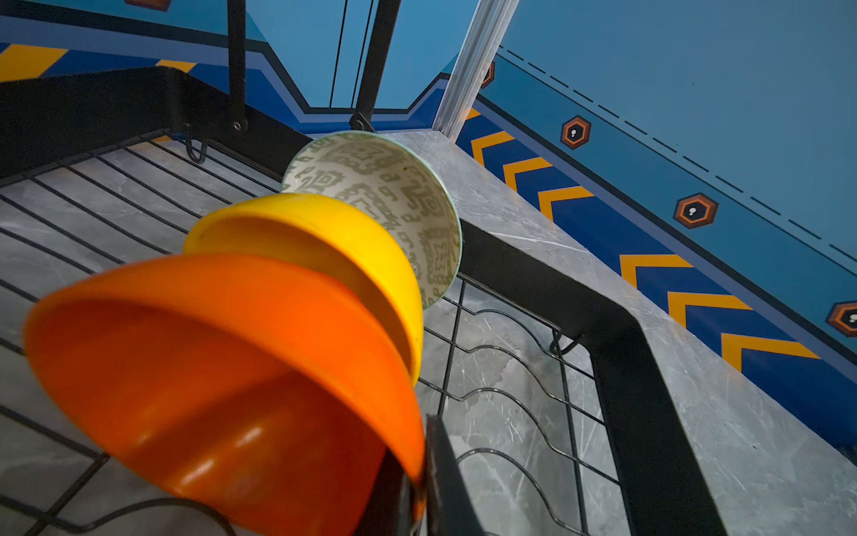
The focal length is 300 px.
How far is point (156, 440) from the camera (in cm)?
10.5
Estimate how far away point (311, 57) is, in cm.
35.7
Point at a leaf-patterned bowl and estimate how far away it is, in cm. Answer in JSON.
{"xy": [358, 168], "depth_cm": 18.8}
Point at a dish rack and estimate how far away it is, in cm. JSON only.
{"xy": [108, 190], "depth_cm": 21.0}
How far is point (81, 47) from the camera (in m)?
0.23
